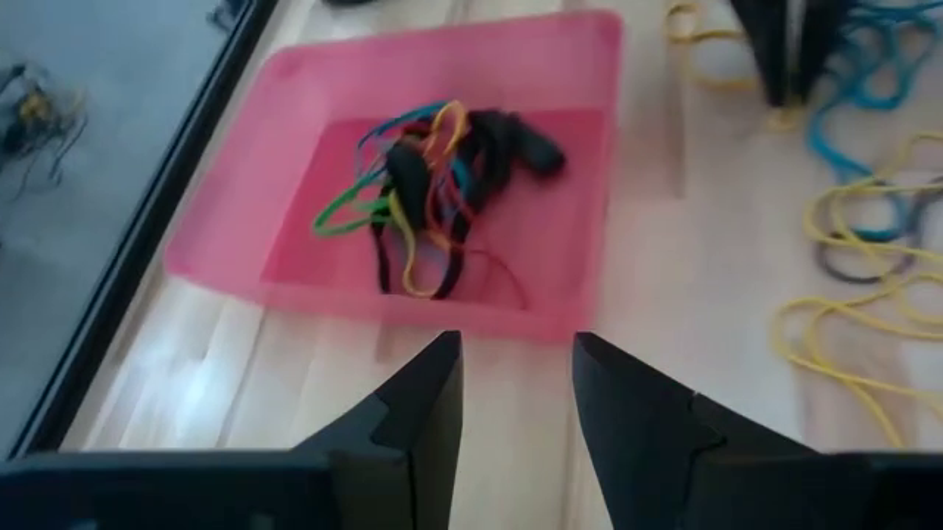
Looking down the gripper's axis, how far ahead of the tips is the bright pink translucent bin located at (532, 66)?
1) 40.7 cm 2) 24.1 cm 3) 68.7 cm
2)
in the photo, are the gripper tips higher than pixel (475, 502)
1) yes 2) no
1)
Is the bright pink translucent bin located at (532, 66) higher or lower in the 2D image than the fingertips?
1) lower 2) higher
2)
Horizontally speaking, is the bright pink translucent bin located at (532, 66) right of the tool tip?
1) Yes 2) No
1)
